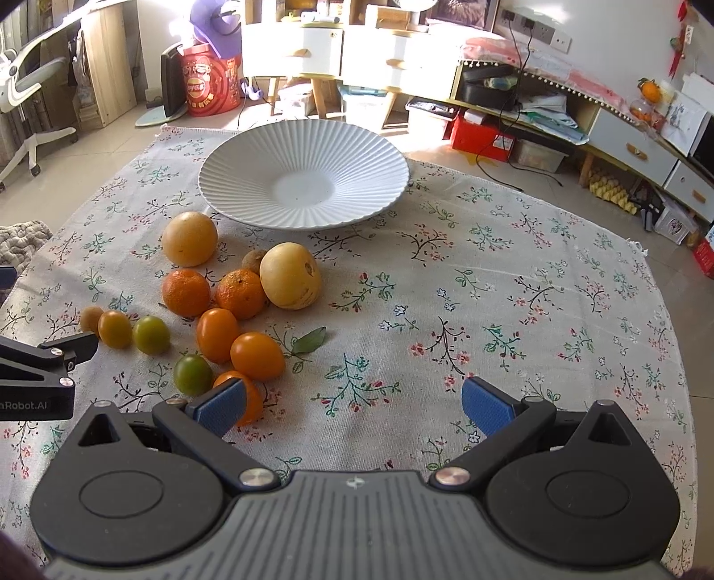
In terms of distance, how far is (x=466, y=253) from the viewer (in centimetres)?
29.9

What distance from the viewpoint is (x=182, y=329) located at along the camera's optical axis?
0.743 ft

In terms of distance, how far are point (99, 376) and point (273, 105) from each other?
1254mm

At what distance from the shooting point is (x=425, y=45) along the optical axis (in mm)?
815

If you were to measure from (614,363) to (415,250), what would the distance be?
0.23 m

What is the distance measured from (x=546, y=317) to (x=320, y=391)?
208 mm

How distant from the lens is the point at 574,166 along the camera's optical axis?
111.7cm

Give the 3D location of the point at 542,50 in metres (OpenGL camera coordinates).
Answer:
(0.720, 0.963, -0.828)

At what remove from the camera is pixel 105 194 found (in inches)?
12.53

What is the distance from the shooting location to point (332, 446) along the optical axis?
0.19m

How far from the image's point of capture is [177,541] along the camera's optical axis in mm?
35

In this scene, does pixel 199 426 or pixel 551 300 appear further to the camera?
pixel 551 300

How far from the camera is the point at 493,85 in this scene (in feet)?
2.78

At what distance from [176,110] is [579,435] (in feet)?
5.36

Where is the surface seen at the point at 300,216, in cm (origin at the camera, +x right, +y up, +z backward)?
(-4.6, 7.6, -28.3)

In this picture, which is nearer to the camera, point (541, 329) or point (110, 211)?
point (541, 329)

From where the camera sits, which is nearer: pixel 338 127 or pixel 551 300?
pixel 551 300

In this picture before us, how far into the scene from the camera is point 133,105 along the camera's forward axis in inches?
51.55

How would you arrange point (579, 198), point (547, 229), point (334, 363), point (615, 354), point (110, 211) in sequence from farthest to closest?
1. point (579, 198)
2. point (547, 229)
3. point (110, 211)
4. point (615, 354)
5. point (334, 363)

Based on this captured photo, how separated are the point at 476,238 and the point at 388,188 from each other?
0.10m

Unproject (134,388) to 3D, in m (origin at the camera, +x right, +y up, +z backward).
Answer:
(-0.156, -0.061, -0.193)

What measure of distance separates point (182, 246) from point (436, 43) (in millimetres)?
1047

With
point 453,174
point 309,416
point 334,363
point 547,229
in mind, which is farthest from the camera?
point 453,174
